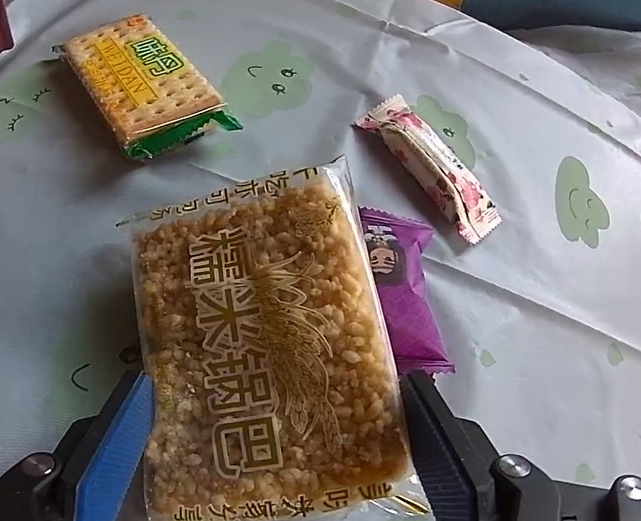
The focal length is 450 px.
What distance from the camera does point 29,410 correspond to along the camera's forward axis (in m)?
0.119

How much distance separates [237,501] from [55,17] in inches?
11.22

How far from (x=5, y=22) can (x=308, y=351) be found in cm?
24.3

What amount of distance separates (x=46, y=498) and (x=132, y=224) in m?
0.094

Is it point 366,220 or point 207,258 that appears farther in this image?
point 366,220

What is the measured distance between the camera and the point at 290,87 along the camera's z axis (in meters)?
0.219

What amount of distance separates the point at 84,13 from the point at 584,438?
35.4 centimetres

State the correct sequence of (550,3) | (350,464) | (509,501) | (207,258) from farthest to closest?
(550,3) > (207,258) > (350,464) > (509,501)

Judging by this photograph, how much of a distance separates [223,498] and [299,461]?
2.2cm

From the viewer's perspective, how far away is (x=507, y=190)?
0.720 ft

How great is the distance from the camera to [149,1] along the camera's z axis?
0.230m

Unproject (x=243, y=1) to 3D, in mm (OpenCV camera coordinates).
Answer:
(-45, -164, 245)

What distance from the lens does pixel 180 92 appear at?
0.575 feet

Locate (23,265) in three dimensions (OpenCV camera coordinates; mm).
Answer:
(-112, 2, 142)

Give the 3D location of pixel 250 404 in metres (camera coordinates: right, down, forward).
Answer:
(-0.018, 0.037, 0.109)

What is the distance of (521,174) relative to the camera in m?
0.229

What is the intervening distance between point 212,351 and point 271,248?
33mm

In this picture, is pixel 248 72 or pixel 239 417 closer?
pixel 239 417

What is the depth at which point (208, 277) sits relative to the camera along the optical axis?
0.410ft

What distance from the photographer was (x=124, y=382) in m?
0.103

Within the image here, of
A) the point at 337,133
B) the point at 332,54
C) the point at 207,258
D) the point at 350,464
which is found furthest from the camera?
the point at 332,54

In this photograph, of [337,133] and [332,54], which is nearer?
[337,133]

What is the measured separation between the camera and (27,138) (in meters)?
0.167
